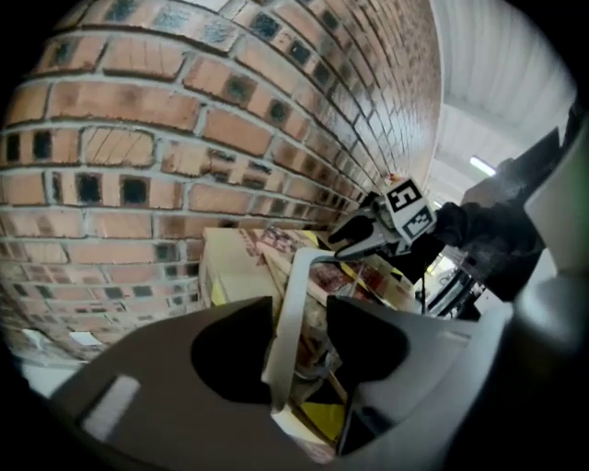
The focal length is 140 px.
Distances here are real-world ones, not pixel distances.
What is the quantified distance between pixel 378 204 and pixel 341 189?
0.24 m

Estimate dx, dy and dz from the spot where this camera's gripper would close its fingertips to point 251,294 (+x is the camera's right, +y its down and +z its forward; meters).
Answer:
(-0.063, 0.024, 0.047)

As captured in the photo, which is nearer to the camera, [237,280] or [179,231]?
[237,280]

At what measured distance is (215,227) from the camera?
250 millimetres

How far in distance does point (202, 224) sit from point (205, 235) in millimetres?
38

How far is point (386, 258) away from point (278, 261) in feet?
1.66

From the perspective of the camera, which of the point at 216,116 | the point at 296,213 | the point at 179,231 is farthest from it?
the point at 296,213

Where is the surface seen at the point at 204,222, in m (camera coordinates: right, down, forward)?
(-0.170, -0.018, 0.229)

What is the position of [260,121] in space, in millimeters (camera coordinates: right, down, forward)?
(-58, -178, 186)

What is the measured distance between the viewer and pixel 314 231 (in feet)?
1.50

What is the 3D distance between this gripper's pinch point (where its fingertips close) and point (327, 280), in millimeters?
158

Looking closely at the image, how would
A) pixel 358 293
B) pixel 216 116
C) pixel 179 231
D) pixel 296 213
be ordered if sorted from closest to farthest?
1. pixel 216 116
2. pixel 179 231
3. pixel 358 293
4. pixel 296 213

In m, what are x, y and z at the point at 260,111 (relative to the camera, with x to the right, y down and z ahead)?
(-0.057, -0.190, 0.175)

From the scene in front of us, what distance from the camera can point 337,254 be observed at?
25.2cm

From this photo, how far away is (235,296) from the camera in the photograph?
0.14m

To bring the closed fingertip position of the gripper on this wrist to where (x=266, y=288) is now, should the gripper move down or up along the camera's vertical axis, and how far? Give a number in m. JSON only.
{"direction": "down", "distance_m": 0.022}

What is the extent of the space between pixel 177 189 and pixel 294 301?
235 mm

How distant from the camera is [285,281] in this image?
20.2cm

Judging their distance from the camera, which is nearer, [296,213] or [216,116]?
[216,116]

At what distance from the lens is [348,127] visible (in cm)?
29.9

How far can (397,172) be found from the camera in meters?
0.74

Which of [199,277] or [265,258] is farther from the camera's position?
[199,277]

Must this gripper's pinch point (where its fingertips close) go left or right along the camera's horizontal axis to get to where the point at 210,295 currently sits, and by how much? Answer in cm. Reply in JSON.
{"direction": "left", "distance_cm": 14.1}

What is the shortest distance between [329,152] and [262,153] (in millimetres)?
178

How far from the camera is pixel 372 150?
0.43m

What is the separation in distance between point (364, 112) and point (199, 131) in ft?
1.35

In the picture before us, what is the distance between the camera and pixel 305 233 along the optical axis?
1.340ft
